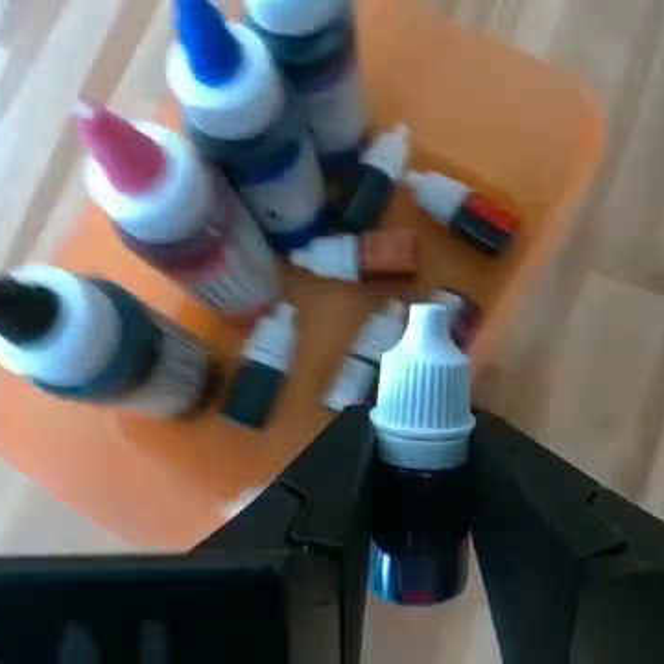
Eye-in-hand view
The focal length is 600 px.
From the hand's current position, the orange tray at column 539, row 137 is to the right.
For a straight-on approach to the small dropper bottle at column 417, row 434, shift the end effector 0.4 centimeters left and 1.1 centimeters up.
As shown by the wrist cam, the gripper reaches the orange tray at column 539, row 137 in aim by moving up.
